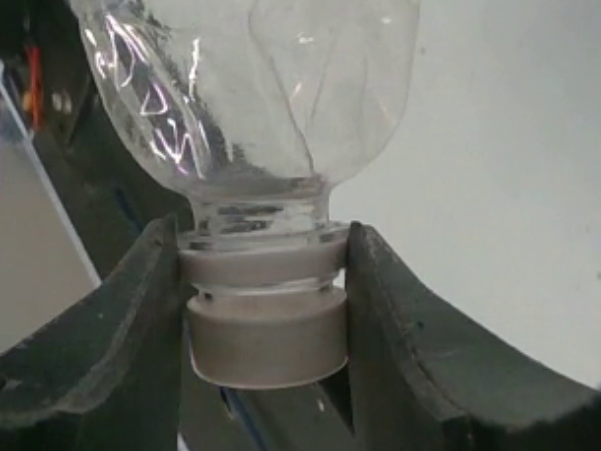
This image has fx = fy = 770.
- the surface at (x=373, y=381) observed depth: 0.116m
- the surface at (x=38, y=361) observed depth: 0.082m
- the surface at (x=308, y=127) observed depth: 0.131m
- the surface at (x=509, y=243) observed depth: 0.271m
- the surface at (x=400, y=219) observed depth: 0.305m
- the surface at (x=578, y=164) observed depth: 0.246m
